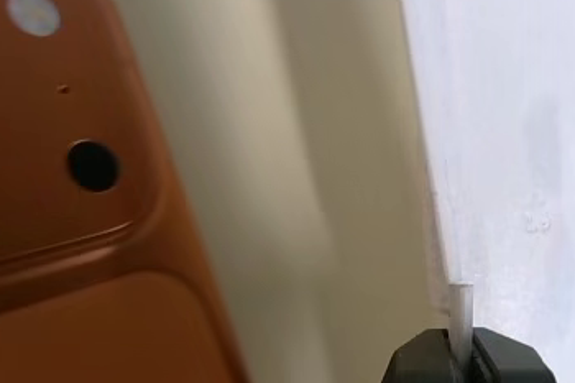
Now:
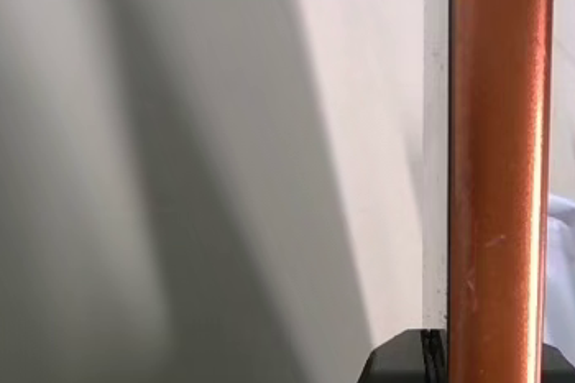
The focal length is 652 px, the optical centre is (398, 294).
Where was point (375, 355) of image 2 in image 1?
on the gripper
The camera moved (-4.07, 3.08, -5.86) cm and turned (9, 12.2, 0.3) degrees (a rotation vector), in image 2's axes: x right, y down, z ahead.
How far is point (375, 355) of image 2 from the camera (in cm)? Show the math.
In image 1: it moves with the camera, so can't triangulate
Estimated depth ≈ 8.6 cm
